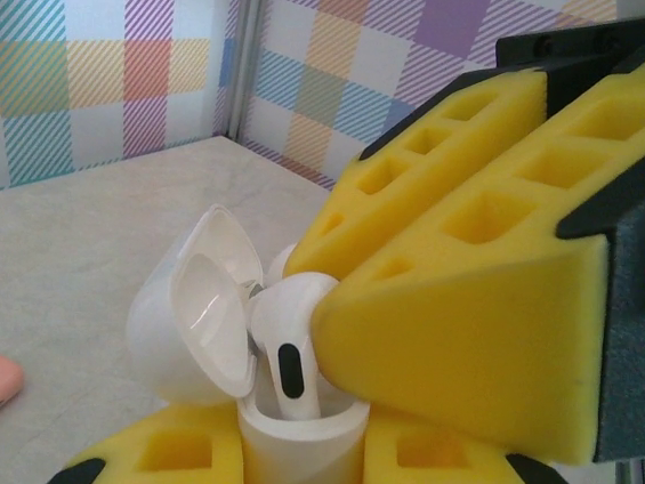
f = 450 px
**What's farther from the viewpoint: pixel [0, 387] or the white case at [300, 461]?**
pixel [0, 387]

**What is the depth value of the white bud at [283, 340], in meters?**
0.064

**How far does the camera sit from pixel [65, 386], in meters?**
0.340

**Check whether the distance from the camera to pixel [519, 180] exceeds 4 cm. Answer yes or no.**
Yes

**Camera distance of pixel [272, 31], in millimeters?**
799

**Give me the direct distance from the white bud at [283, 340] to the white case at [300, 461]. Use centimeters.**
1.7

